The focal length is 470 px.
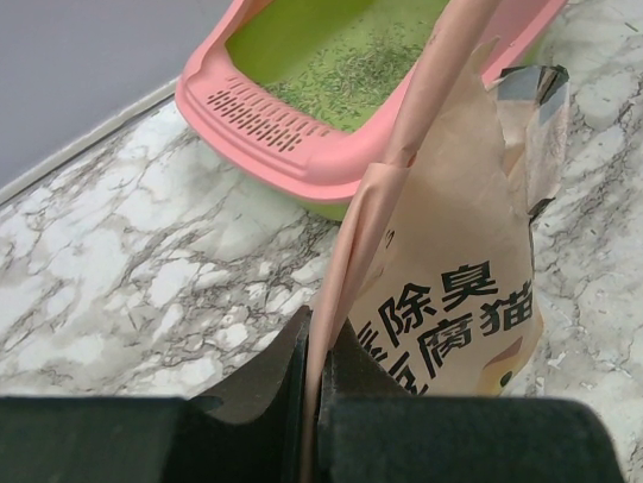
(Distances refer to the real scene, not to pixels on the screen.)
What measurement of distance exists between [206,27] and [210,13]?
0.75 inches

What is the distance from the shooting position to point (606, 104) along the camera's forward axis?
44.3 cm

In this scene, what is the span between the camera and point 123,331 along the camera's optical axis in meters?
0.45

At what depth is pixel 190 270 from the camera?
1.532 ft

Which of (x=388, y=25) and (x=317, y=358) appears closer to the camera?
(x=317, y=358)

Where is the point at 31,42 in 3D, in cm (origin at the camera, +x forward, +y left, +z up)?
(53.9, 32.4, 22.2)

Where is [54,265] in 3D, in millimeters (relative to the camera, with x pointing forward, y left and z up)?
(519, 292, -27)

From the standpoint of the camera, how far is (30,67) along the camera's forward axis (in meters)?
0.55

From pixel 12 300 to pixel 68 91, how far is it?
26.3 cm

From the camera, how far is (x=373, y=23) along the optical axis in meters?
0.59

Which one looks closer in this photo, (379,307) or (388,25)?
(379,307)

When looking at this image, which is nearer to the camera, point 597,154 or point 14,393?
point 597,154

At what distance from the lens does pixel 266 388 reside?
0.266 ft

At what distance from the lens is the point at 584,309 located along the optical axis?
0.35 metres

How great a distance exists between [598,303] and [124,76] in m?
0.60

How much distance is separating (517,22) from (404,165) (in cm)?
35.9

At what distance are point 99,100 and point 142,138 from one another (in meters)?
0.09

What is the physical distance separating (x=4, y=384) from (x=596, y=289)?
1.776 ft

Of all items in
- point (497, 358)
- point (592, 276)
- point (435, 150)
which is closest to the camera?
point (435, 150)

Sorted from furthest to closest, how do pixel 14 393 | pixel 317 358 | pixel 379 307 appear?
pixel 14 393, pixel 379 307, pixel 317 358

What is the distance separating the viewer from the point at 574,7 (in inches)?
20.53

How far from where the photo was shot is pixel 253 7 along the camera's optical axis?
1.636 feet

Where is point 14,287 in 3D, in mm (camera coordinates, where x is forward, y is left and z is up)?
(518, 335, -50)
